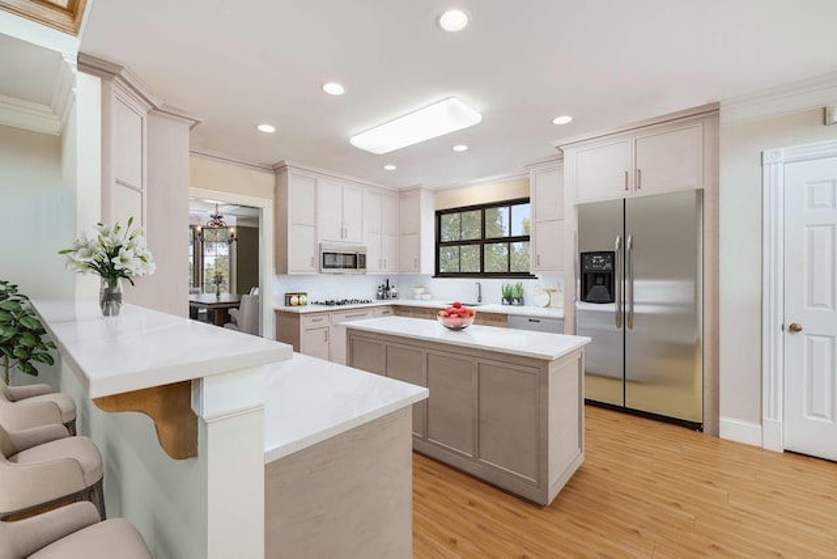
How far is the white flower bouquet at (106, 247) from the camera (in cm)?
153.6
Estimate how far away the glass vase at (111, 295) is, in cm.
147.3
